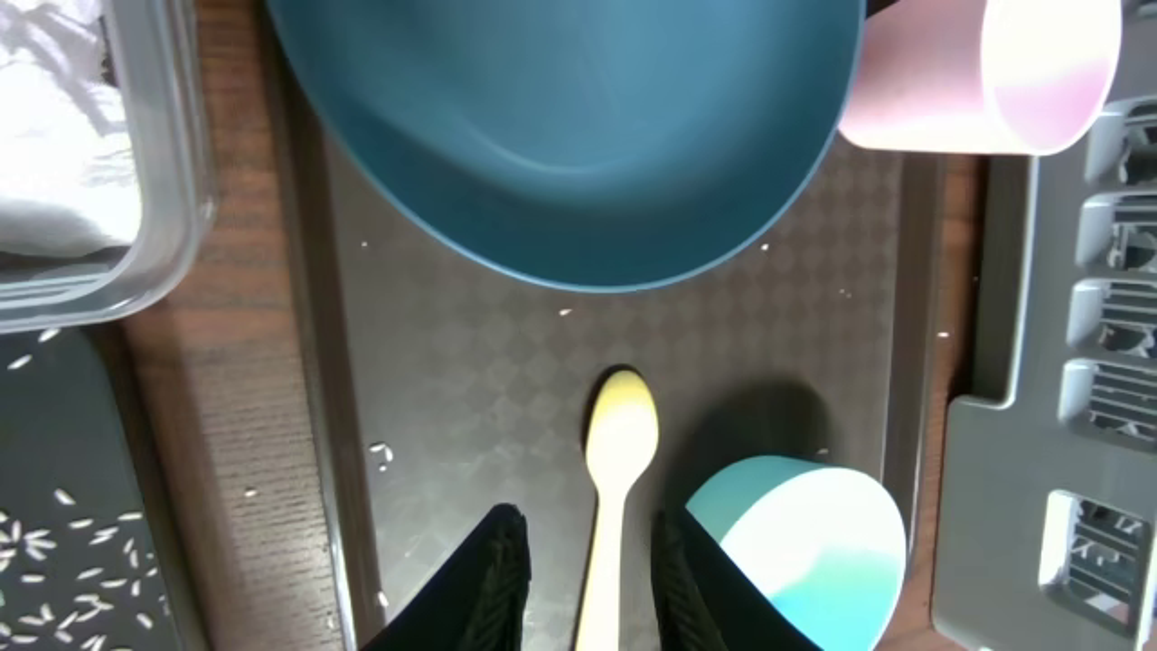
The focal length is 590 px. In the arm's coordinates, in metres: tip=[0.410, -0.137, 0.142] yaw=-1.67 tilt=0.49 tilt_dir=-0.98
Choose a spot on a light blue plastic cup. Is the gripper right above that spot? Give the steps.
Light blue plastic cup: pixel (801, 516)
Spot straight below the gripper: (435, 359)
Gap right in the image ≈ 0.185 m
Gap up in the image ≈ -0.095 m
Image right, in the arm's axes = (cos(yaw), sin(yaw)) = (cos(-1.67), sin(-1.67)) = (-0.099, -0.995)
Image up, in the arm's axes = (-sin(yaw), cos(yaw)) = (0.995, -0.099)
Move = gap right * image right + gap up * image up = 0.185 * (-0.099, -0.995) + (-0.095) * (0.995, -0.099) = (-0.113, -0.175) m
Target = tip + move = (0.410, -0.137) + (-0.113, -0.175) = (0.297, -0.312) m
Distance to move = sqrt((-0.113)^2 + (-0.175)^2) = 0.208 m
Lined up (within 0.02 m)? 0.208 >= 0.02, so no
